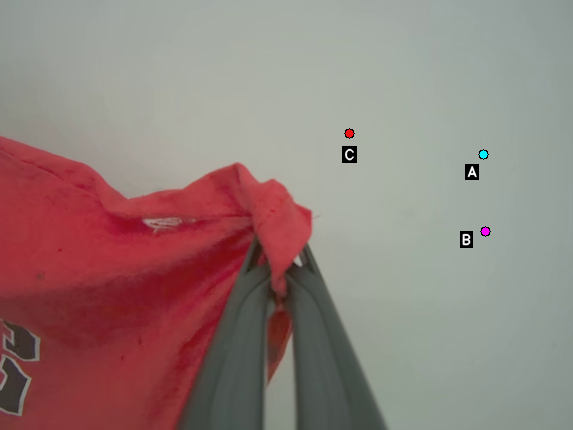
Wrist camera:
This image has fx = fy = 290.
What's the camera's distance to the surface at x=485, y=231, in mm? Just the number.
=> 290
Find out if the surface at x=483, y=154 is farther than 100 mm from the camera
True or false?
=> True
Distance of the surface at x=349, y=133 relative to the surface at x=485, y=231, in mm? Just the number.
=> 166
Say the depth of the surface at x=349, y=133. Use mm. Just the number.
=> 295
